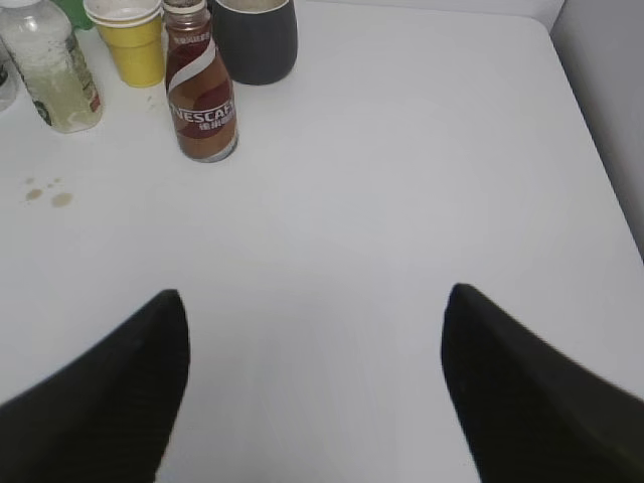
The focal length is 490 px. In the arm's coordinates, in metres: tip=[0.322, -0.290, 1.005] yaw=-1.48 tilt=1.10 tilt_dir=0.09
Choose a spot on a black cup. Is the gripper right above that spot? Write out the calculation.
Black cup: at (254, 30)
Spot straight below the gripper: below the picture
Error right in the picture ~ -0.053 m
Error up in the picture ~ 0.386 m
Picture right, in the arm's axes = (cos(yaw), sin(yaw)) = (cos(-1.48), sin(-1.48)) = (0.091, -0.996)
Picture up, in the arm's axes = (-sin(yaw), cos(yaw)) = (0.996, 0.091)
Move = error right * picture right + error up * picture up = -0.053 * (0.091, -0.996) + 0.386 * (0.996, 0.091) = (0.380, 0.088) m
Target = tip + move = (0.322, -0.290) + (0.380, 0.088) = (0.702, -0.202) m
Distance to move = sqrt(0.380**2 + 0.088**2) = 0.390 m
Lined up (within 0.02 m)? 0.390 >= 0.02, so no
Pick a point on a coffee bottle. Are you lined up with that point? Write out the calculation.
Coffee bottle: at (197, 81)
Spot straight below the gripper: below the picture
Error right in the picture ~ -0.088 m
Error up in the picture ~ 0.276 m
Picture right, in the arm's axes = (cos(yaw), sin(yaw)) = (cos(-1.48), sin(-1.48)) = (0.091, -0.996)
Picture up, in the arm's axes = (-sin(yaw), cos(yaw)) = (0.996, 0.091)
Move = error right * picture right + error up * picture up = -0.088 * (0.091, -0.996) + 0.276 * (0.996, 0.091) = (0.267, 0.113) m
Target = tip + move = (0.322, -0.290) + (0.267, 0.113) = (0.589, -0.177) m
Distance to move = sqrt(0.267**2 + 0.113**2) = 0.290 m
Lined up (within 0.02 m)? 0.290 >= 0.02, so no
